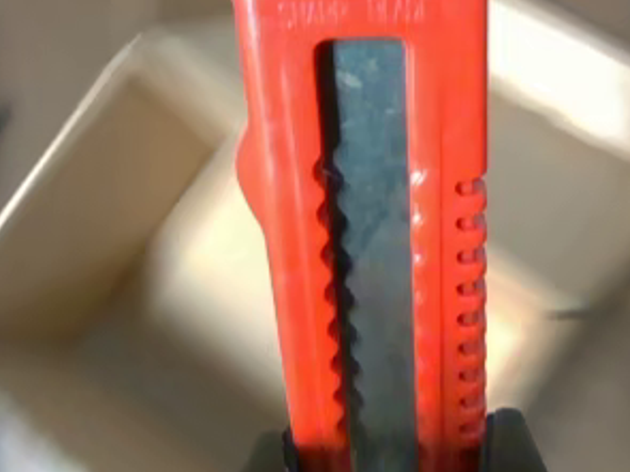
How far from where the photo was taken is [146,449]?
0.33m

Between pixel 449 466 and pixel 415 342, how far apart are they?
0.02m

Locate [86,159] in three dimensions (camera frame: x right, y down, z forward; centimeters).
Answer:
(-8.6, -2.9, 27.2)

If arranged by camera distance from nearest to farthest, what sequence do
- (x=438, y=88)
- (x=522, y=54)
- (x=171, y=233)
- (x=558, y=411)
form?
(x=438, y=88) → (x=558, y=411) → (x=522, y=54) → (x=171, y=233)

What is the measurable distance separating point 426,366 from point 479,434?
0.45 inches

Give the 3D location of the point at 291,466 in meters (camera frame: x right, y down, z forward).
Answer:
(-0.002, 0.026, 0.078)

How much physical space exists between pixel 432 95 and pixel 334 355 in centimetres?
3.0

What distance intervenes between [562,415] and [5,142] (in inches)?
12.50

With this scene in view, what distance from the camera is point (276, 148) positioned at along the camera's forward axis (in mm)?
69

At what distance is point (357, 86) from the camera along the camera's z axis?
0.224ft

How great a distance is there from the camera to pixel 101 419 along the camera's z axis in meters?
0.33

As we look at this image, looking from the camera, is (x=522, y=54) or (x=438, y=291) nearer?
(x=438, y=291)

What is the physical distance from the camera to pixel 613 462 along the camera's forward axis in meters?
0.29

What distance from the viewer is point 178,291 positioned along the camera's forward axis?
0.35 m

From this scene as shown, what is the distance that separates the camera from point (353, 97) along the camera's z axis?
0.07 metres

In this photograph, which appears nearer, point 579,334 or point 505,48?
point 579,334

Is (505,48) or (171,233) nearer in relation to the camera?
(505,48)

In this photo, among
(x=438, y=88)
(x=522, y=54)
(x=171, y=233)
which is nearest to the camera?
(x=438, y=88)

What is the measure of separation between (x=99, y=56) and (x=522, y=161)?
0.23 metres

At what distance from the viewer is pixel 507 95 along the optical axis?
33.4 centimetres

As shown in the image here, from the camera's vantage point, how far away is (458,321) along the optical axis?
7.5 centimetres

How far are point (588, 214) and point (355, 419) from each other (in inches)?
10.47

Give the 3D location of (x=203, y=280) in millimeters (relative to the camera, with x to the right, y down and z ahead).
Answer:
(-53, 22, 347)
